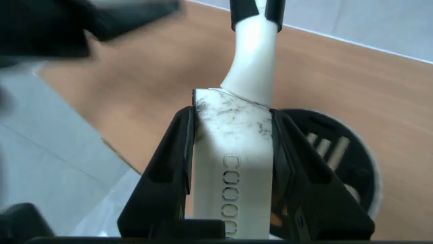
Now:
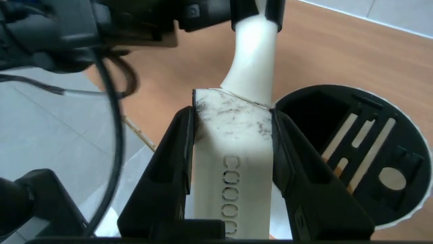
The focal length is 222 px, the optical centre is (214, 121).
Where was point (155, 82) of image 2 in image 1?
[138, 106]
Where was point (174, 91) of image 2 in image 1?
[156, 114]
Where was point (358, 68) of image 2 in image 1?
[328, 83]
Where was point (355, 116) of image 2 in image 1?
[313, 135]
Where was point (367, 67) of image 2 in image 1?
[336, 82]
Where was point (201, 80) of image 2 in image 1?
[182, 103]
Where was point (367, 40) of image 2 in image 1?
[334, 56]
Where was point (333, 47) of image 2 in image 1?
[304, 64]
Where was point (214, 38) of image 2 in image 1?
[193, 61]
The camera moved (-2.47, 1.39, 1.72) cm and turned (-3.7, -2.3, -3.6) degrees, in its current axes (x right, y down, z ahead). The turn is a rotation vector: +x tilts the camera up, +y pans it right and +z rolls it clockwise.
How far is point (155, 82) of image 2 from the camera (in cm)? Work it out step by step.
Match in image 1: (138, 106)
Lens distortion: small
With the camera's turn undone = (138, 106) rotated by (3.7, 2.3, 3.6) degrees = (149, 87)
Parallax in x = 149 - 155 = -6 px, too small to triangulate
Estimated depth ≈ 61.4 cm
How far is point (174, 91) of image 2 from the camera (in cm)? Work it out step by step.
Match in image 1: (156, 114)
Lens distortion: small
With the camera's turn undone = (156, 114) rotated by (3.7, 2.3, 3.6) degrees = (166, 96)
Parallax in x = 166 - 174 = -8 px, too small to triangulate
Estimated depth ≈ 58.2 cm
